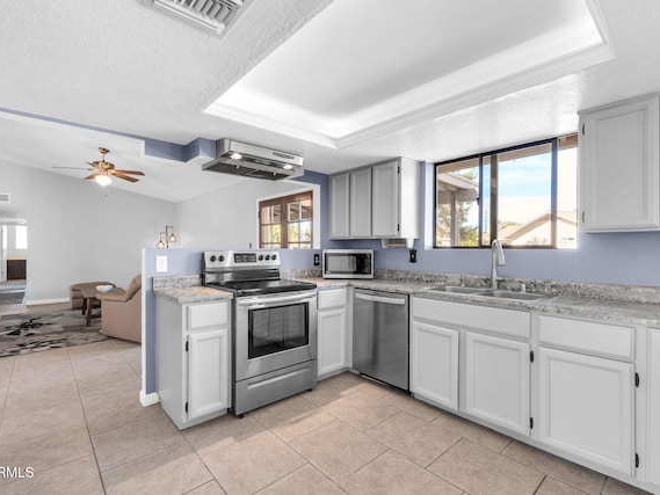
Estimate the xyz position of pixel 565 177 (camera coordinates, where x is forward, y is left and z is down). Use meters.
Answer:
(2.67, -1.87, -0.55)

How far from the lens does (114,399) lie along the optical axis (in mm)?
2709

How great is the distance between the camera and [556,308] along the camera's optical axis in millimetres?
1985

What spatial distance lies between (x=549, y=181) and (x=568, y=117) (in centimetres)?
60

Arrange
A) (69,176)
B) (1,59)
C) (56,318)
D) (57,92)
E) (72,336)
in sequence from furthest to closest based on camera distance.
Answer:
(69,176) > (56,318) > (72,336) > (57,92) > (1,59)

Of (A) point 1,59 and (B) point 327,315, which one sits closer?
(A) point 1,59

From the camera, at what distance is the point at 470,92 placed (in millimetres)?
2056

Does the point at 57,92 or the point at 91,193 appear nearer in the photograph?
the point at 57,92

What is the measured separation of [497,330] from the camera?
7.34 feet

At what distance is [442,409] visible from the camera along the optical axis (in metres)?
2.61

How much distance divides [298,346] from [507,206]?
2.23m

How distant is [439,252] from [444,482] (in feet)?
6.57

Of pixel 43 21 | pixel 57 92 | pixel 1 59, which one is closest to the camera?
pixel 43 21

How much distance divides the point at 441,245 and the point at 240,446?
2555mm

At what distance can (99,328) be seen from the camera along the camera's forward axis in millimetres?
4902

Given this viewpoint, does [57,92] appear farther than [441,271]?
No

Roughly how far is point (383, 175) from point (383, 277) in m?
1.15

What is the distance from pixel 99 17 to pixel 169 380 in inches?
88.5

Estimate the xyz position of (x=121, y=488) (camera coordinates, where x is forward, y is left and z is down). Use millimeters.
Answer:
(1705, 1104, 1274)

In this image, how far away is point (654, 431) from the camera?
5.57ft

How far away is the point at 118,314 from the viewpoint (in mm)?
4234

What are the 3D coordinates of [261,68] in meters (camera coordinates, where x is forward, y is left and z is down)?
(2.11, 0.44, -1.15)

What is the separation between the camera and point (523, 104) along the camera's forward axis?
6.85ft
